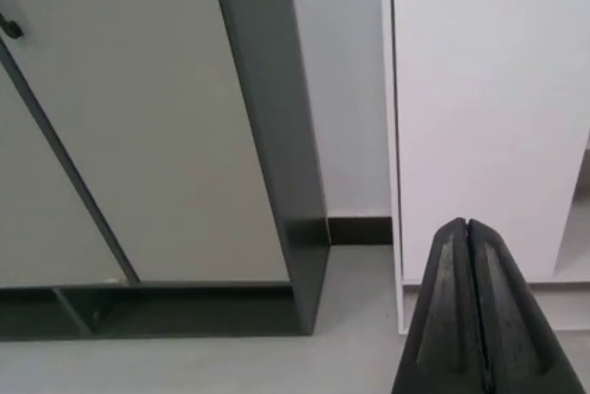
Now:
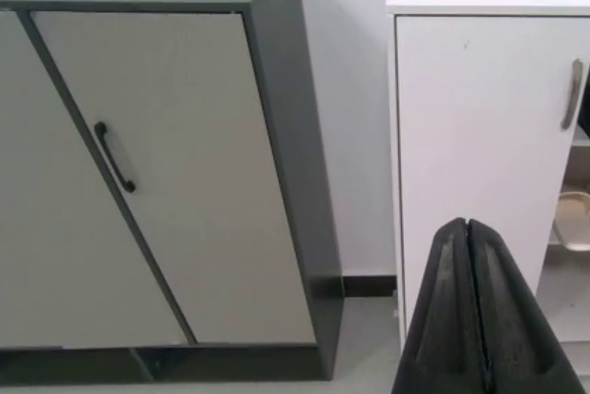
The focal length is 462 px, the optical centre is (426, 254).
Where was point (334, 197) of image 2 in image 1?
[315, 112]
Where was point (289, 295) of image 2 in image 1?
[252, 211]
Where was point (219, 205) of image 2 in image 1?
[148, 68]
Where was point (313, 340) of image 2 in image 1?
[287, 280]
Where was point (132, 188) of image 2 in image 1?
[17, 34]
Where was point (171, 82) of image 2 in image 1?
out of view
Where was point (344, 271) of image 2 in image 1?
[329, 212]
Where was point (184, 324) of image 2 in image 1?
[121, 257]
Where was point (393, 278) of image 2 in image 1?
[388, 221]
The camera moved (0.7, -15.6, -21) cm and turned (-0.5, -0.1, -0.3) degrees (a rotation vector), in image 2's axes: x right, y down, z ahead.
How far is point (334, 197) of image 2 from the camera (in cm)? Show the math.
In image 1: (315, 112)
Lens distortion: small
With the camera's turn undone = (315, 112) rotated by (0.5, 0.1, 0.3) degrees = (316, 107)
Shift in y = 107 − 197 = -90 px
Pixels from centre = 107 − 254 = -147 px
Depth = (focal length × move down − pixels from centre × move ahead) ÷ shift = (462 × (-15.6) − (-147) × (-21)) ÷ (-90) = (-7207.2 − 3087) ÷ (-90) = -10294.2 ÷ (-90) = 114.4 cm
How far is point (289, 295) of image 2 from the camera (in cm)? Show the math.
In image 1: (252, 211)
Lens distortion: small
With the camera's turn undone = (252, 211) rotated by (0.5, 0.1, 0.3) degrees = (253, 206)
Shift in y = 206 − 295 = -89 px
Pixels from centre = 206 − 254 = -48 px
Depth = (focal length × move down − pixels from centre × move ahead) ÷ shift = (462 × (-15.6) − (-48) × (-21)) ÷ (-89) = (-7207.2 − 1008) ÷ (-89) = -8215.2 ÷ (-89) = 92.3 cm
